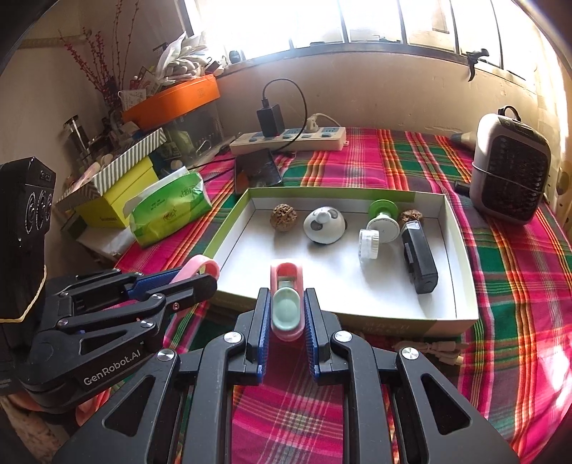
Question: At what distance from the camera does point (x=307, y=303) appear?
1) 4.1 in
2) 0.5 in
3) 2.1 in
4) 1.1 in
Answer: 1

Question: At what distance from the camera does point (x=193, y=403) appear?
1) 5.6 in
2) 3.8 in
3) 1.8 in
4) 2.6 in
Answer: 3

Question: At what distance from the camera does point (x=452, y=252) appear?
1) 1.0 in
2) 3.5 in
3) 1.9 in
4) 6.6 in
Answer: 4

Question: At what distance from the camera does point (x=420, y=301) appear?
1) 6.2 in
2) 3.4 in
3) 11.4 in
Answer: 1

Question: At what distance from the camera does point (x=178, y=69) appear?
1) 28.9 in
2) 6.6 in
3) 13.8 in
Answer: 3

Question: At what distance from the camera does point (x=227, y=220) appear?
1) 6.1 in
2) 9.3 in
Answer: 2

